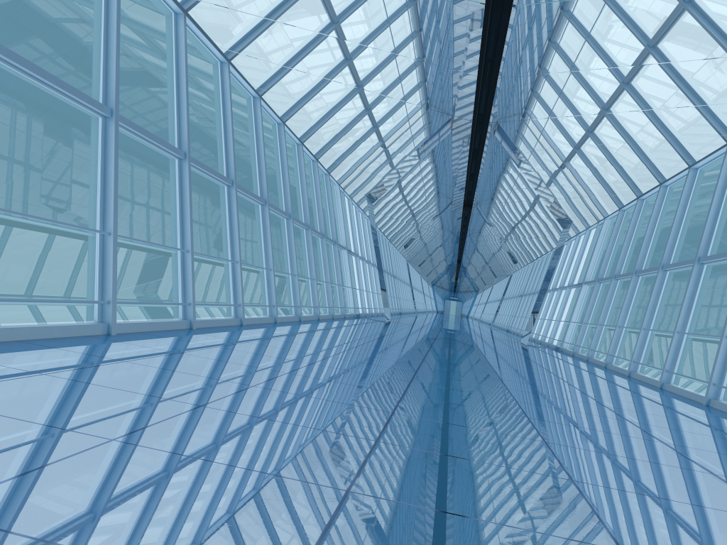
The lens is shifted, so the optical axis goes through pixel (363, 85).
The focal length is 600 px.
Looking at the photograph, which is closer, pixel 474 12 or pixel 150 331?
pixel 474 12

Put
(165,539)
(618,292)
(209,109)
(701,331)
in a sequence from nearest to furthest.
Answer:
(165,539), (701,331), (618,292), (209,109)

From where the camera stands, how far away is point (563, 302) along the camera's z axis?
67.1 feet

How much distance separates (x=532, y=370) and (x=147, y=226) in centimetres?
2739

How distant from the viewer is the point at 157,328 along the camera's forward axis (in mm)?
6898

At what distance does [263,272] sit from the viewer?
2646 centimetres

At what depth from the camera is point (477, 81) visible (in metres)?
8.23

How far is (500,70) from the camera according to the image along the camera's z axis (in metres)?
7.41

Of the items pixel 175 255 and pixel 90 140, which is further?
pixel 90 140

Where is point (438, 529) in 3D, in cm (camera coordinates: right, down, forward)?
(26, 154, 208)

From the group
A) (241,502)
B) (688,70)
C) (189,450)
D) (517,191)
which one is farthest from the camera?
(517,191)

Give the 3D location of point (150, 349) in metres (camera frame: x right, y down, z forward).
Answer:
(-1.89, 2.34, 5.31)

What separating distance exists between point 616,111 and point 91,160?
36.1 meters

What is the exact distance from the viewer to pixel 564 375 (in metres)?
9.82

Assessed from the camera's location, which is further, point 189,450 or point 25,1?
point 25,1

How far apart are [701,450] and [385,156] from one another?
33.6 ft

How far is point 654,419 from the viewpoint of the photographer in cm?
594

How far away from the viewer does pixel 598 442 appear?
4229 millimetres

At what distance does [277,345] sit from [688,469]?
4735 mm

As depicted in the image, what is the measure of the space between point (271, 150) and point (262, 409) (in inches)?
1161

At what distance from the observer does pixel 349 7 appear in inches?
278

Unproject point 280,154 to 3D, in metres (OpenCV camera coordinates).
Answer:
(-2.02, 1.69, 14.70)

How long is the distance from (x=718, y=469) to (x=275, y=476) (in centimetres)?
325
